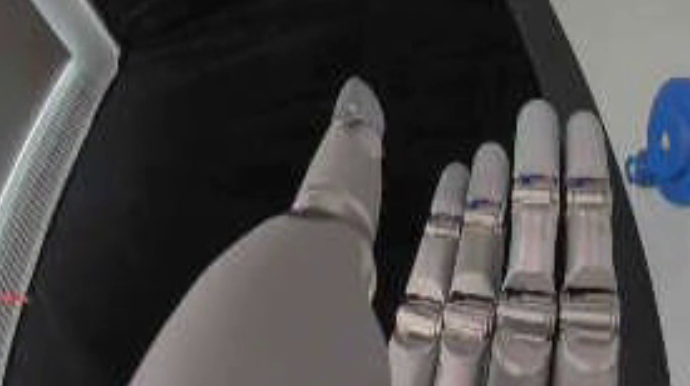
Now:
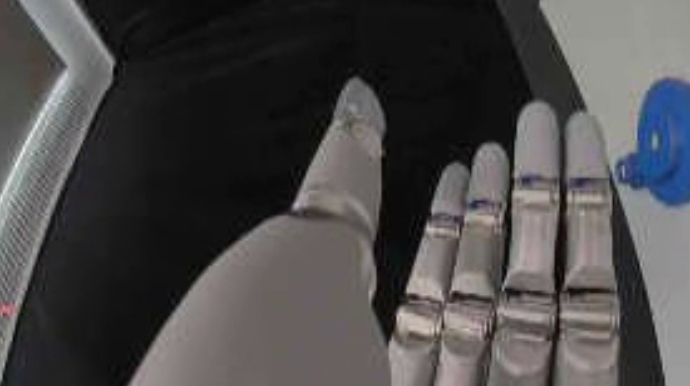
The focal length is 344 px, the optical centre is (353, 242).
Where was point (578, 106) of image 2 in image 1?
[583, 105]
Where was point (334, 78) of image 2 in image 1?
[335, 76]
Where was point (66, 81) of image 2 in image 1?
[71, 70]
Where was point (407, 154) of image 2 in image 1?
[419, 145]
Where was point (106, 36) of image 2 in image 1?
[111, 25]
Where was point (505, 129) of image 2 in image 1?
[507, 127]
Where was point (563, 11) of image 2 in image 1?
[573, 6]
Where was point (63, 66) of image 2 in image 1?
[68, 55]
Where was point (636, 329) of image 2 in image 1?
[639, 329]
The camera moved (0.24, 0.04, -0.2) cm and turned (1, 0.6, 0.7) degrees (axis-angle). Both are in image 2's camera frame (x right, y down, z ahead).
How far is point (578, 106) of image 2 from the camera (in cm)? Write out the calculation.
Same point in image 1: (583, 105)
Lens distortion: too large to triangulate
Estimated depth ≈ 27.7 cm
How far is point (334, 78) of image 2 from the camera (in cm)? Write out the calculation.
Same point in image 1: (335, 76)
Lens distortion: too large to triangulate
Estimated depth ≈ 95.2 cm
